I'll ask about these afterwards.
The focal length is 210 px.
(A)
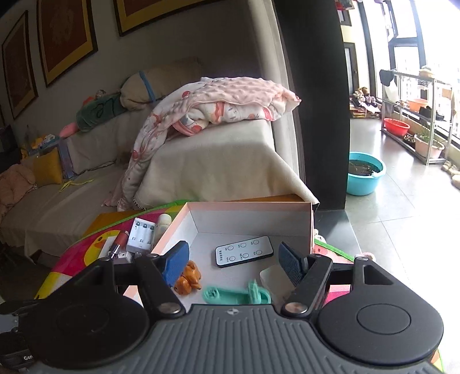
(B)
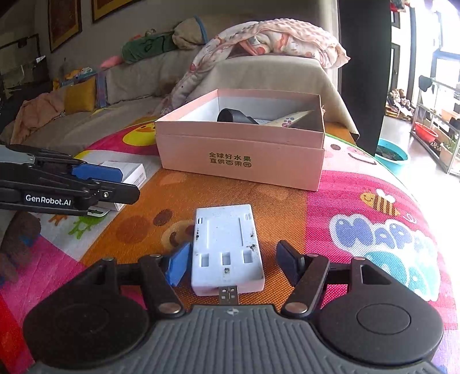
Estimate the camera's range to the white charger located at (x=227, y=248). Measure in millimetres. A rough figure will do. 151
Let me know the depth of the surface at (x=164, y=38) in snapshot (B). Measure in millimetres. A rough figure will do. 945
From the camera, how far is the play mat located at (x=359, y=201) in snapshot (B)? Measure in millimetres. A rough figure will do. 203
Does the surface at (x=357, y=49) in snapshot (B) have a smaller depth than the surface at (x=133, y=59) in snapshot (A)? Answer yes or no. yes
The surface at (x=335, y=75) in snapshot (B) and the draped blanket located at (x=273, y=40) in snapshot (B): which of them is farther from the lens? surface at (x=335, y=75) in snapshot (B)
